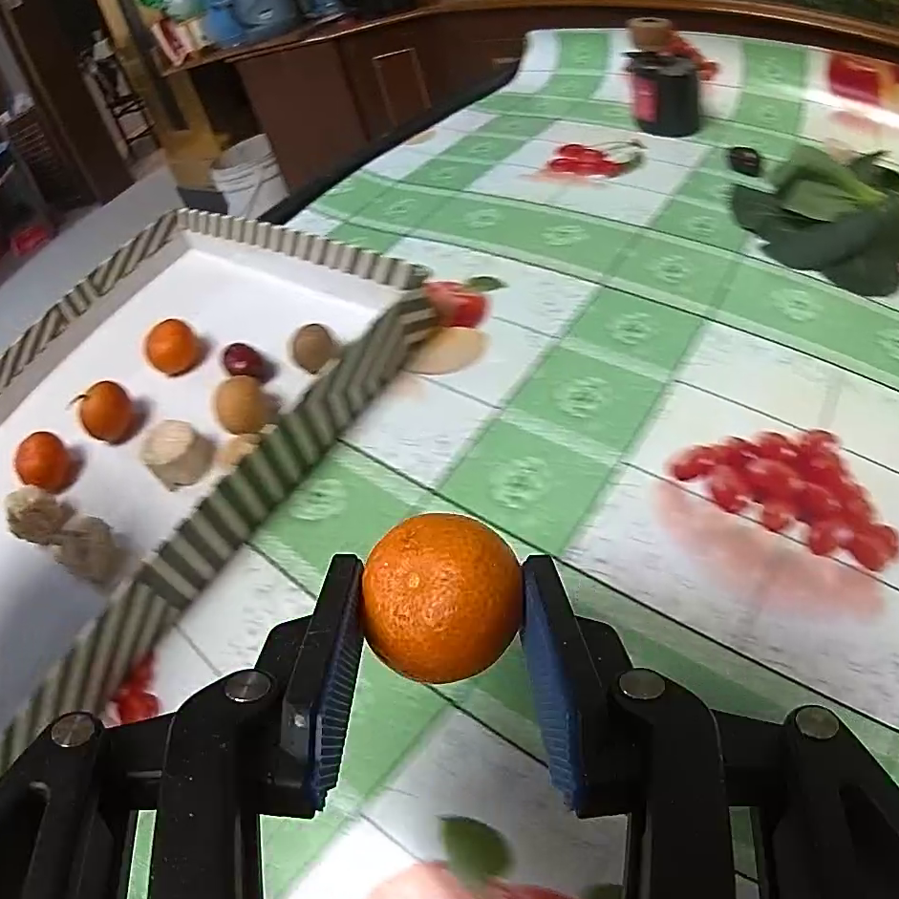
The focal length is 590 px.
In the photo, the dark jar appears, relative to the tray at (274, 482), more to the right.
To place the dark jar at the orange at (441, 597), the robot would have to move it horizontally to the left in the image.
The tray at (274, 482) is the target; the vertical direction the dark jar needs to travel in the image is down.
